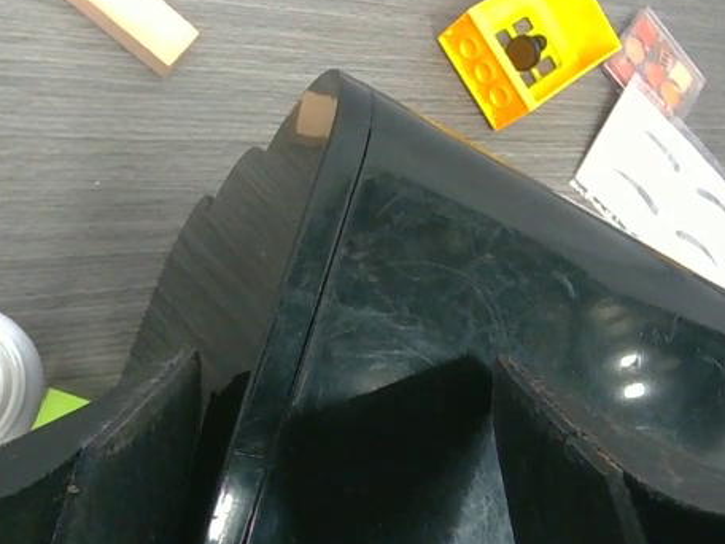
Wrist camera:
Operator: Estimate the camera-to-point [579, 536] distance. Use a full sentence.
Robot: Measured from the camera, point [579, 536] is 9.2 centimeters away.
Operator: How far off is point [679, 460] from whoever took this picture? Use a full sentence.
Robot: The range from the camera to point [679, 460] is 9.0 centimeters.
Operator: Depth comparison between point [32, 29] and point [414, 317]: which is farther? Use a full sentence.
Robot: As for point [32, 29] and point [414, 317], the farther away is point [32, 29].
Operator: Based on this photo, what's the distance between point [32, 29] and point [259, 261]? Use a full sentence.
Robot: Point [32, 29] and point [259, 261] are 21.7 centimeters apart.
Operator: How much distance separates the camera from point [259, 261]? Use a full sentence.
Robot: In this image, the depth of point [259, 261] is roughly 15.1 centimeters.
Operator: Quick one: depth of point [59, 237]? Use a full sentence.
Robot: The range from the camera to point [59, 237] is 28.9 centimeters.
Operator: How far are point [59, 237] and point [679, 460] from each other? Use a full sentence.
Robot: A straight line from point [59, 237] to point [679, 460] would be 26.5 centimeters long.
